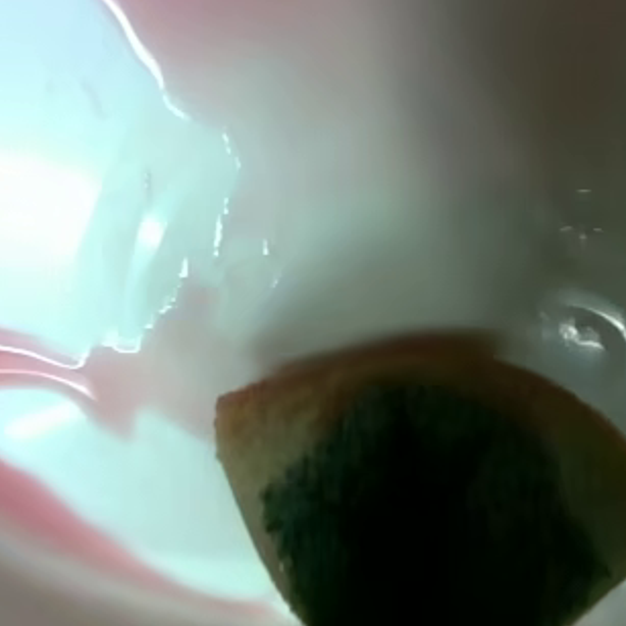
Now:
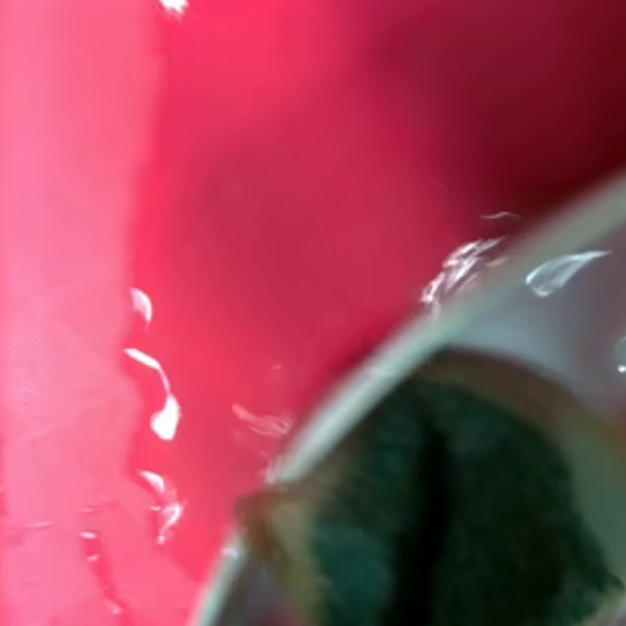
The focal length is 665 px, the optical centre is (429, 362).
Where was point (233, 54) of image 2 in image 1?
out of view
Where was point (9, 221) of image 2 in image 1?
out of view
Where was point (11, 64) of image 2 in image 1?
out of view
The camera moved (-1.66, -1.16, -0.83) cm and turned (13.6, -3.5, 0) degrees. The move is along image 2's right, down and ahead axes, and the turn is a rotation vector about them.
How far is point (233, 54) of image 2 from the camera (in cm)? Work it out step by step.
Match in image 1: out of view, so can't triangulate
Estimated depth ~ 6.0 cm
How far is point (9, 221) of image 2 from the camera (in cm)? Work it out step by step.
Match in image 1: out of view, so can't triangulate
Estimated depth ~ 6.6 cm
